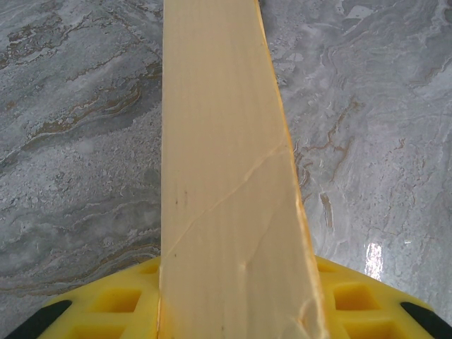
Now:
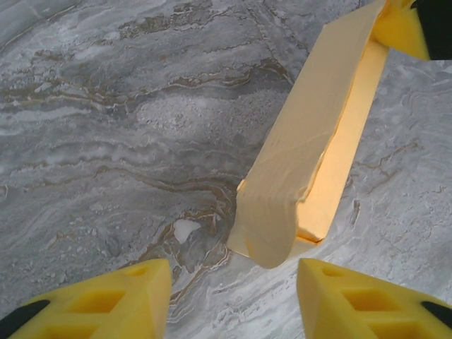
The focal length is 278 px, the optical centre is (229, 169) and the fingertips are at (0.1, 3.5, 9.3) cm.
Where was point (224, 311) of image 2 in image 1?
out of view
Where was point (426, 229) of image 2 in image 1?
[407, 195]
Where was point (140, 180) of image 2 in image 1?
[25, 294]
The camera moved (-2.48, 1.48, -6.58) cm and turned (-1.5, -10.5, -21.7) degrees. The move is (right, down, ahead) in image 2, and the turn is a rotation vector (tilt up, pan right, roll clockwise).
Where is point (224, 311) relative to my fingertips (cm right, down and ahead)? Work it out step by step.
In image 1: out of view, so can't triangulate
Depth by eye ≈ 20.4 cm
Right of the camera = (x - centre x) × depth / focal length = (224 - 229) × 20.4 / 278 = -0.4 cm
Down from the camera = (y - centre y) × depth / focal length = (311 - 169) × 20.4 / 278 = 10.4 cm
Offset = (right, down, depth) - fingertips = (-0.4, 10.4, 20.4) - (0.1, 3.5, 9.3) = (-0.5, 6.9, 11.1) cm
Would closing now pinch that exact spot? no
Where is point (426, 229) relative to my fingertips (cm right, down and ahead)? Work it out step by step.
In image 1: (407, 195)
Lens distortion: small
With the camera's turn undone = (407, 195) rotated by (1.5, 10.5, 21.7) degrees = (461, 274)
Disparity in y = 274 - 229 = 45 px
Pixels from centre = 274 - 169 = 105 px
Depth = (focal length × move down - pixels from centre × move ahead) / disparity = (278 × 1.48 - 105 × (-6.58)) / 45 = (411.44 - (-690.9)) / 45 = 1102.34 / 45 = 24.5 cm
Right of the camera ≈ 17.6 cm
Down from the camera ≈ 5.3 cm
Offset = (right, down, depth) - fingertips = (17.6, 5.3, 24.5) - (0.1, 3.5, 9.3) = (17.5, 1.8, 15.2) cm
Would closing now pinch that exact spot? no
